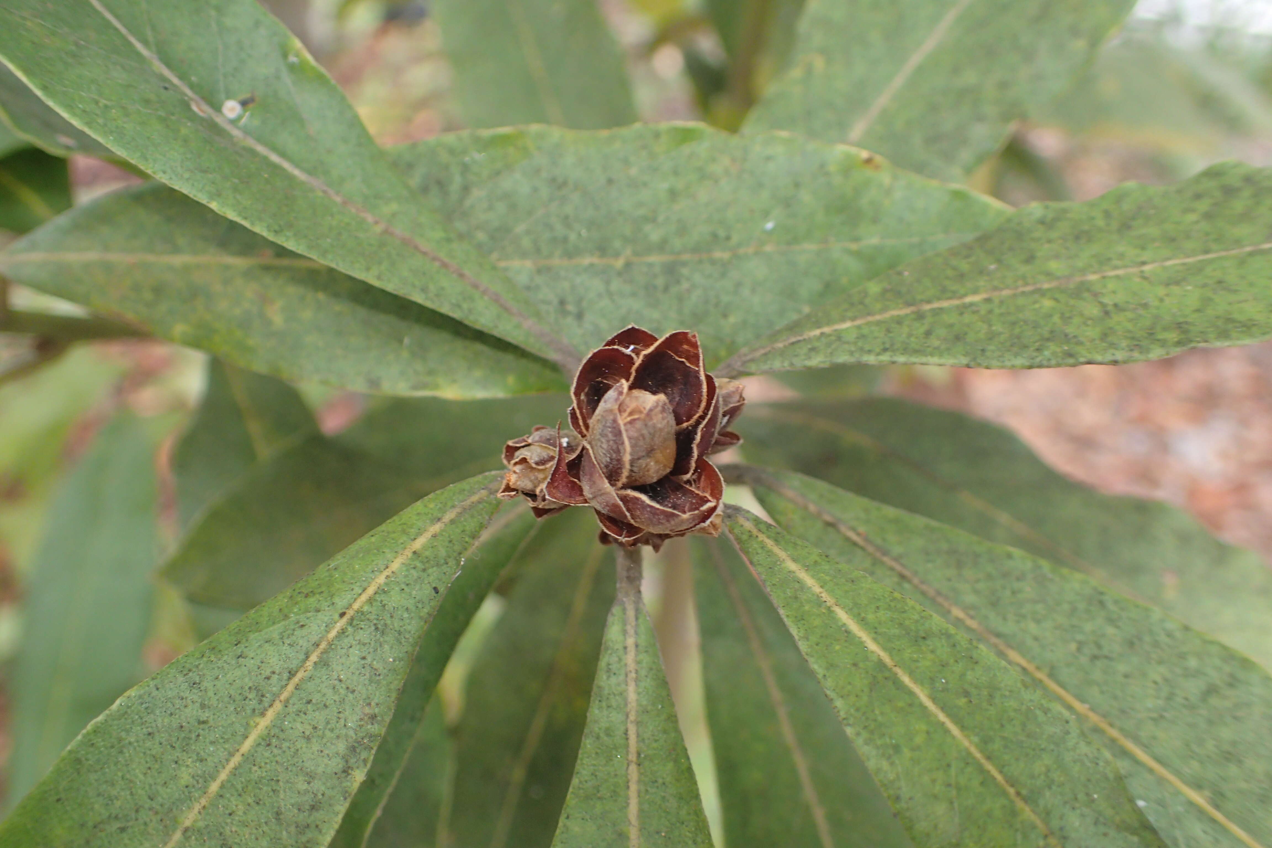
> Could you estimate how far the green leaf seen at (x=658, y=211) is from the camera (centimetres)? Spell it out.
Eleven centimetres
